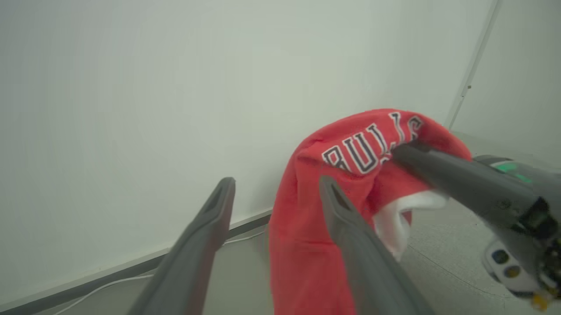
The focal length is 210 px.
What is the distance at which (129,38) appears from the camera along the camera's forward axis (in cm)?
39.2

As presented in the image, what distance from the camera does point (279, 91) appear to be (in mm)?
640

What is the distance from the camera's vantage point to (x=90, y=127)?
42.0 centimetres

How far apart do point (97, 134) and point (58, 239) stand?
282mm

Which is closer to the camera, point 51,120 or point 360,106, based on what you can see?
point 51,120

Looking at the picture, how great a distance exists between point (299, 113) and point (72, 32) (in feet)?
1.870

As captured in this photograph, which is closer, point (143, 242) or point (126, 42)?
point (126, 42)

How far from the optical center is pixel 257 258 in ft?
2.421

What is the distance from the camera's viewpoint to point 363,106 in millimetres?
900

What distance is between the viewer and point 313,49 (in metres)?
0.631

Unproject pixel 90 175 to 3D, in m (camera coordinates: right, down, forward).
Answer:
(-0.425, 0.020, 0.457)

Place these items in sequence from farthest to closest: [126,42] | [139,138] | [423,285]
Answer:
[139,138]
[126,42]
[423,285]

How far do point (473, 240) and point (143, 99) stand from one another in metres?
0.718

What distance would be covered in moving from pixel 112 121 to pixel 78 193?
18.5 centimetres

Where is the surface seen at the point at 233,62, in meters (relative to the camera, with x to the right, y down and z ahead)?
(-0.119, -0.256, 0.525)

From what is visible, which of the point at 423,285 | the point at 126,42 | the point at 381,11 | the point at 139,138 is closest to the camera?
the point at 423,285

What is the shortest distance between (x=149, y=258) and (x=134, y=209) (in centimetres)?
18.2

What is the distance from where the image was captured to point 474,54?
910 mm

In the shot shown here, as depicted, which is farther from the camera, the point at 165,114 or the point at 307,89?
the point at 307,89

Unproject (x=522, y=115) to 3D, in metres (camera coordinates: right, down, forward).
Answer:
(1.082, -0.230, 0.908)

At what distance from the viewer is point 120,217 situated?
21.19 inches

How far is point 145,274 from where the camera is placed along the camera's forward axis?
0.612 metres

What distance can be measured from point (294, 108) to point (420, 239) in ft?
1.636
